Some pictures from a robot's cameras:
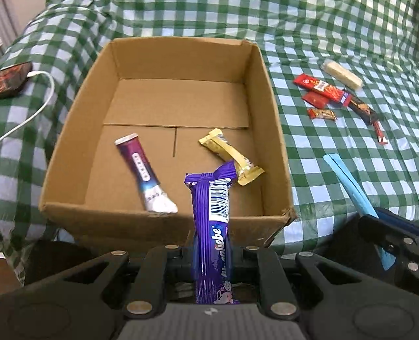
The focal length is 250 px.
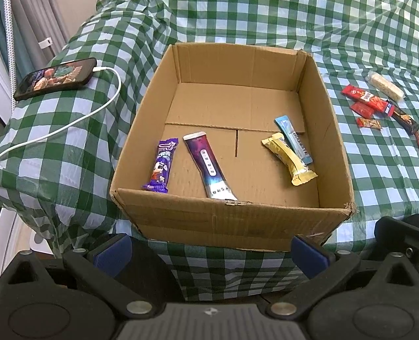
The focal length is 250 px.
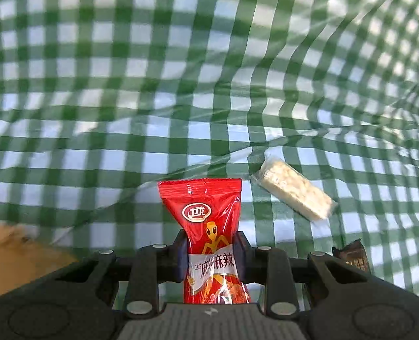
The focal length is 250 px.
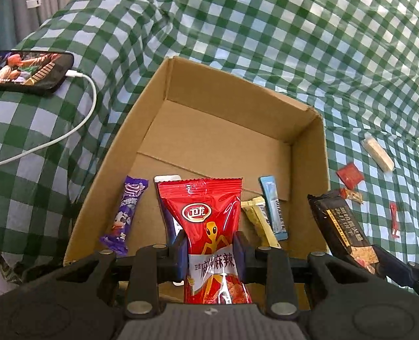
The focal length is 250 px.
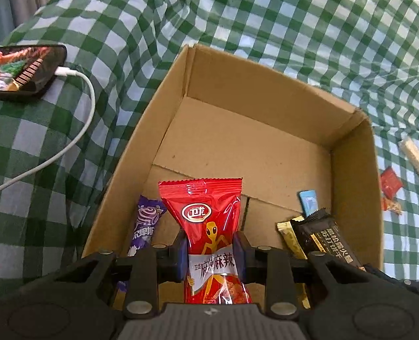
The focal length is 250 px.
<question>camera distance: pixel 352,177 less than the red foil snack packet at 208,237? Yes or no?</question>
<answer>no</answer>
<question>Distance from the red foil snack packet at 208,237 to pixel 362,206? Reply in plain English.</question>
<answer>The red foil snack packet at 208,237 lies at a distance from pixel 362,206 of about 9.0 inches.</answer>
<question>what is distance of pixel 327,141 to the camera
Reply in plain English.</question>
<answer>Measured from the camera, pixel 327,141 is 14.5 inches away.</answer>
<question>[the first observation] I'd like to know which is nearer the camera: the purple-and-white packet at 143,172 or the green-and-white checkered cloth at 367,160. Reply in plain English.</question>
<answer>Of the purple-and-white packet at 143,172 and the green-and-white checkered cloth at 367,160, the lower depth value goes to the purple-and-white packet.</answer>
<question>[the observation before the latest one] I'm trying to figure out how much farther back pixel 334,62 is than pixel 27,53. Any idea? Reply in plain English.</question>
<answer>The difference in camera distance, pixel 334,62 minus pixel 27,53, is 13.1 inches.</answer>
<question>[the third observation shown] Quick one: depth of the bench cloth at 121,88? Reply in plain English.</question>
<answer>The bench cloth at 121,88 lies at roughly 13.5 inches from the camera.</answer>
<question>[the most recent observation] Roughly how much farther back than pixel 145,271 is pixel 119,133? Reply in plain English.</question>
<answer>The depth of pixel 119,133 exceeds that of pixel 145,271 by 10.9 inches.</answer>
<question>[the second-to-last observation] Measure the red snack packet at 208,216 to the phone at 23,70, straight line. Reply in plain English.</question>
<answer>The Euclidean distance from the red snack packet at 208,216 to the phone at 23,70 measures 12.0 inches.</answer>
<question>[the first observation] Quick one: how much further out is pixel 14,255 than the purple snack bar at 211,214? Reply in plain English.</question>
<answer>Along the optical axis, pixel 14,255 is offset behind the purple snack bar at 211,214 by 5.0 inches.</answer>
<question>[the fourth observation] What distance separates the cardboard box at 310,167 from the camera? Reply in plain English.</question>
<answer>The range from the camera to the cardboard box at 310,167 is 14.5 inches.</answer>
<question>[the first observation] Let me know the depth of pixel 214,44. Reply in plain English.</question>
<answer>Seen from the camera, pixel 214,44 lies at a depth of 16.1 inches.</answer>
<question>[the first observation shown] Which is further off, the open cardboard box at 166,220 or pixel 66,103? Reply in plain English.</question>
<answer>Of the open cardboard box at 166,220 and pixel 66,103, the more remote from the camera is pixel 66,103.</answer>
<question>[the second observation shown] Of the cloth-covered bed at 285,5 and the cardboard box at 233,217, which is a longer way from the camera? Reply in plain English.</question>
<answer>Of the cloth-covered bed at 285,5 and the cardboard box at 233,217, the camera is farther from the cloth-covered bed.</answer>
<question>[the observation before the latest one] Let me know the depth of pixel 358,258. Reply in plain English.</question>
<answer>The distance from the camera to pixel 358,258 is 6.5 inches.</answer>
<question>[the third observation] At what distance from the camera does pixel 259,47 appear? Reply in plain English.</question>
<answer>The distance from the camera to pixel 259,47 is 13.7 inches.</answer>
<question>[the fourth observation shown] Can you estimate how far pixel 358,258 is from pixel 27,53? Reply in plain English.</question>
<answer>Going straight from pixel 27,53 to pixel 358,258 covers 18.1 inches.</answer>
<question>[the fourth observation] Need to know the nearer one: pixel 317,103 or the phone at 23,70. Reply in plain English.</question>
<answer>Of the phone at 23,70 and pixel 317,103, the one nearer the lens is the phone at 23,70.</answer>
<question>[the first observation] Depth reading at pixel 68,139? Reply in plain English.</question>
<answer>From the lens, pixel 68,139 is about 11.2 inches away.</answer>
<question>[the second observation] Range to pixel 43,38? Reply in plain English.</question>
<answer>From where the picture was taken, pixel 43,38 is about 24.3 inches away.</answer>
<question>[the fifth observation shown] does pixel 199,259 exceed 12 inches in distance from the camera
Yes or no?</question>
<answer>no</answer>
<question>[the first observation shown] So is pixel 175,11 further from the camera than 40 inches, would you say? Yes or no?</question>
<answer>no</answer>
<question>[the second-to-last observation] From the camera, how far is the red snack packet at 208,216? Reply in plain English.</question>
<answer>The range from the camera to the red snack packet at 208,216 is 5.9 inches.</answer>
